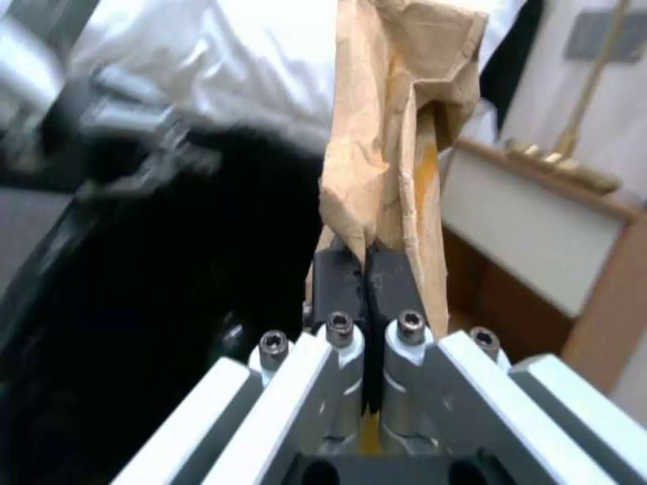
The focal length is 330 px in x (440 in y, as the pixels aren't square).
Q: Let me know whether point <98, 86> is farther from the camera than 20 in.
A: No
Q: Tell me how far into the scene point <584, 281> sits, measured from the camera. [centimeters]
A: ~58.4 cm
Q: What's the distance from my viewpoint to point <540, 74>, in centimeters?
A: ~96.9 cm
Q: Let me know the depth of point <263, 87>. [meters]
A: ~0.606 m
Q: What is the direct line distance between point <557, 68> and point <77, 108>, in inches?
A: ~45.0 in
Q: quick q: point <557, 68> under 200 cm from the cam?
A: Yes
